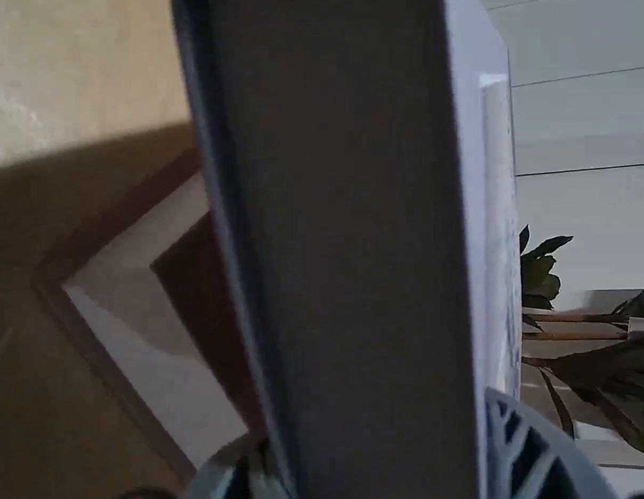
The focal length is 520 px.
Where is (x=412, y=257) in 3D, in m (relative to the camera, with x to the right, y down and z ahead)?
(0.012, 0.001, 0.072)

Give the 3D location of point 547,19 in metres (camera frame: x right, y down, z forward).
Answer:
(0.937, -0.989, 2.065)

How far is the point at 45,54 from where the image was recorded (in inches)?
5.13

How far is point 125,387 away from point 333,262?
0.094 metres

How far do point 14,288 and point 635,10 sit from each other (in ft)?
7.943

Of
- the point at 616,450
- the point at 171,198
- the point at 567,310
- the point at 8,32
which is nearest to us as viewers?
the point at 8,32

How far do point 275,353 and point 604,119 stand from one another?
229.4 centimetres

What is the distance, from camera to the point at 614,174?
1.997 meters

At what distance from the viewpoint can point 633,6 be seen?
6.144 ft

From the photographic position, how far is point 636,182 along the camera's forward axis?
192.5cm

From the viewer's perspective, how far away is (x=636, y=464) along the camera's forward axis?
1.272 metres

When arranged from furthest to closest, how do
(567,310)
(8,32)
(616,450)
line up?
(567,310), (616,450), (8,32)

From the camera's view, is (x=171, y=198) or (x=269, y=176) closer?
(x=269, y=176)

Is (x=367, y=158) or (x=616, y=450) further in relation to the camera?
(x=616, y=450)

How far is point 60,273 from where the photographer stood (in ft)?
0.431

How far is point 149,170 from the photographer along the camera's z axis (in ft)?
0.519

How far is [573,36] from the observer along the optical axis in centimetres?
207.4

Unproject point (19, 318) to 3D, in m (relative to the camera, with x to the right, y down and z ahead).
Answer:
(-0.070, 0.016, 0.121)

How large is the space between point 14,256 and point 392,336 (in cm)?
9.4

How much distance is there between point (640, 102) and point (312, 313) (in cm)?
237.4

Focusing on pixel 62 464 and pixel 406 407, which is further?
pixel 62 464

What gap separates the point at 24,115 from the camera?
4.93 inches

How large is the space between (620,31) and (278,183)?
2.447 meters
